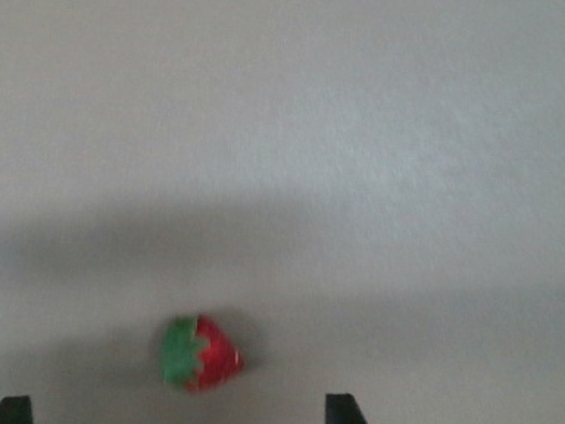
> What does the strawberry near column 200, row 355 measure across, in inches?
1.4
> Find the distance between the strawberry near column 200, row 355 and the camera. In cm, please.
24.9
